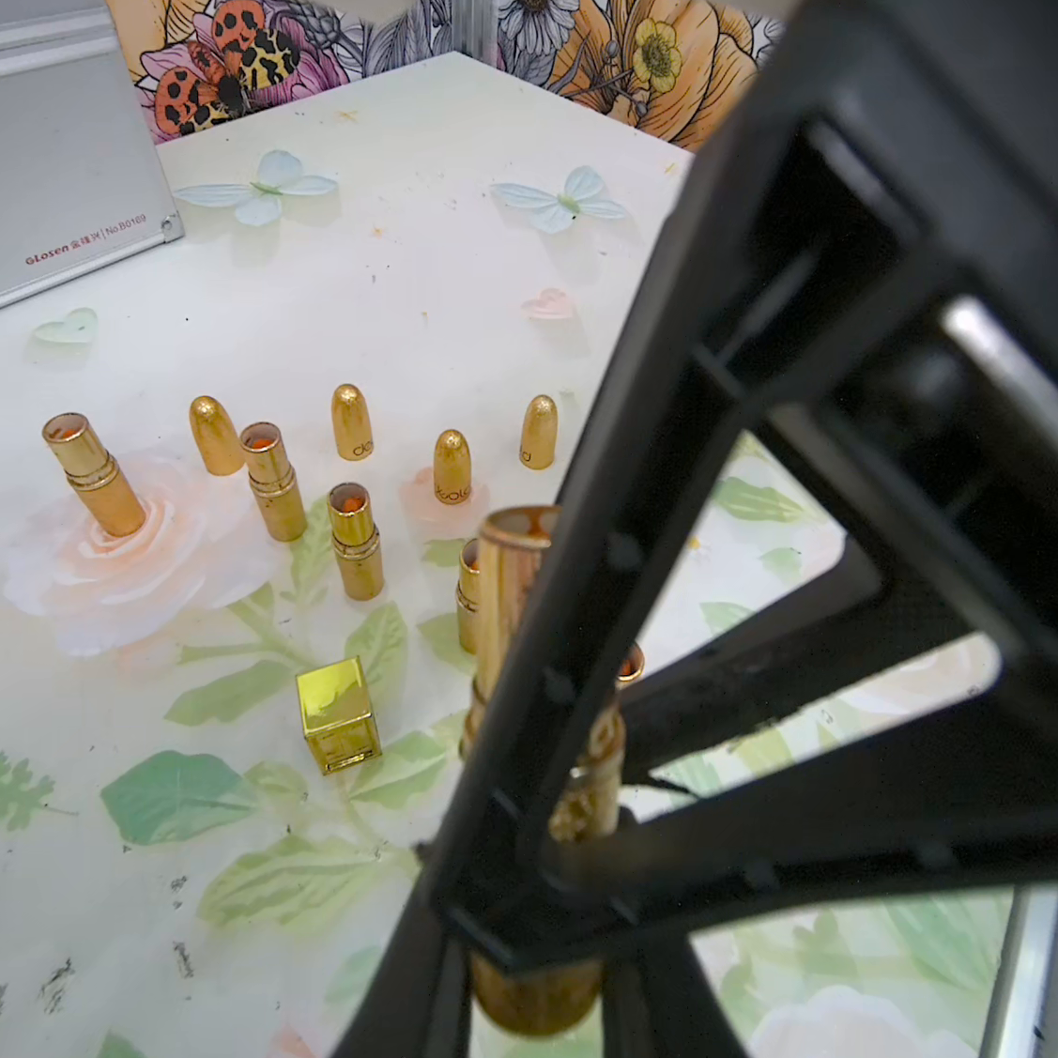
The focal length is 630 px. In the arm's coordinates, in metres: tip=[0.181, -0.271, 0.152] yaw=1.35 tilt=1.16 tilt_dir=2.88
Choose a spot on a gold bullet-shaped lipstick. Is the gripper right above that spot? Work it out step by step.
Gold bullet-shaped lipstick: pixel (84, 456)
Where the gripper would land: (503, 961)
Offset right in the image ≈ -0.186 m
Offset up in the image ≈ 0.159 m
Image right, in the arm's axes = (cos(yaw), sin(yaw)) = (cos(1.35), sin(1.35)) = (0.219, 0.976)
Image up, in the arm's axes = (-sin(yaw), cos(yaw)) = (-0.976, 0.219)
Move = offset right * image right + offset up * image up = -0.186 * (0.219, 0.976) + 0.159 * (-0.976, 0.219) = (-0.196, -0.147) m
Goal = tip + move = (0.181, -0.271) + (-0.196, -0.147) = (-0.015, -0.418) m
Distance to move = sqrt((-0.196)^2 + (-0.147)^2) = 0.245 m
Lined up (within 0.02 m)? 0.245 >= 0.02, so no
